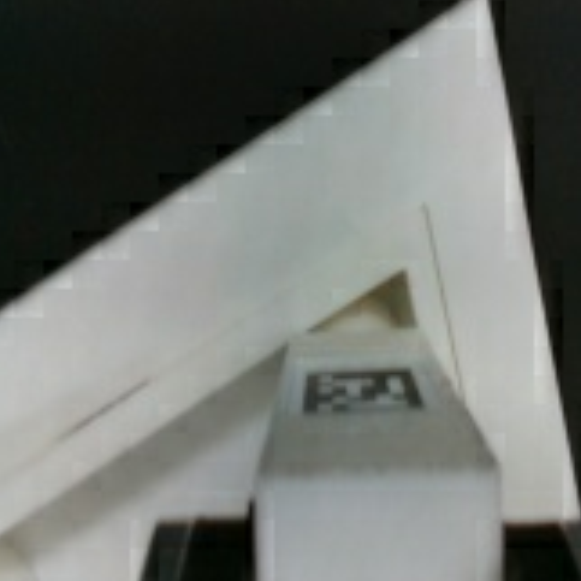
Query: Tell me the distance from the camera to pixel x=525, y=128.
Result: Depth: 14 centimeters.
Query: How far off is pixel x=1, y=214 from whoever took this picture?
Result: Approximately 17 centimeters.
Query: Pixel x=514, y=507 and pixel x=557, y=362: which of them is farther from the lens?
Result: Pixel x=557, y=362.
